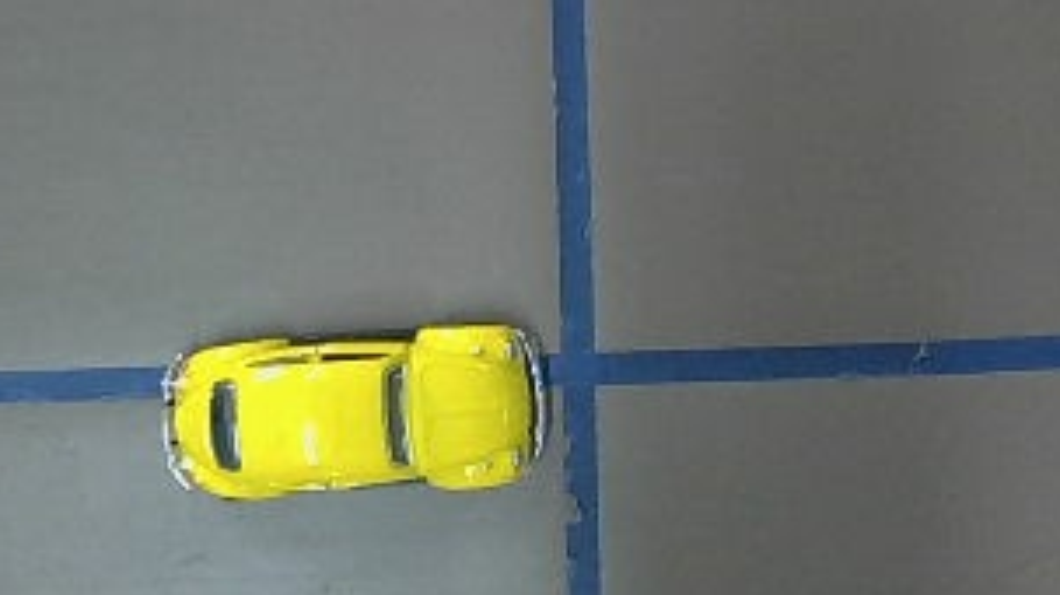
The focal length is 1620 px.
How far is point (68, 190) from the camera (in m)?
0.50
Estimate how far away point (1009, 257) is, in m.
0.48
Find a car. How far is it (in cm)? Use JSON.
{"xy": [348, 414], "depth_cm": 45.9}
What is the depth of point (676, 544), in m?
0.49
